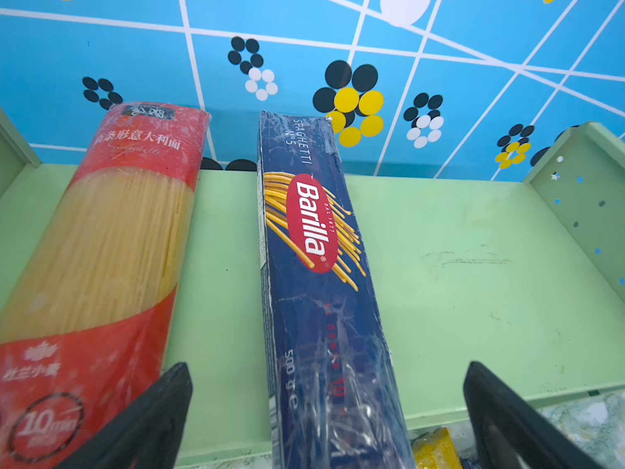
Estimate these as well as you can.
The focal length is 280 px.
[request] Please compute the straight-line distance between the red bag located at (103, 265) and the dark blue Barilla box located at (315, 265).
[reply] 11.7 cm
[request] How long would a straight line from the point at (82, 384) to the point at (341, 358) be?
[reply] 11.2 cm
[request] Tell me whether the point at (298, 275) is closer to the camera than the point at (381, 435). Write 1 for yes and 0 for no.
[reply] 0
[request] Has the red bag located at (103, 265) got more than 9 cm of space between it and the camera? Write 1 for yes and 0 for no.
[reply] 1
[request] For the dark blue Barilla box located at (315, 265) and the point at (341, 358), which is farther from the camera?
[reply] The dark blue Barilla box located at (315, 265)
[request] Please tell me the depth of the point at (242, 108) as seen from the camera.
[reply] 35.3 cm
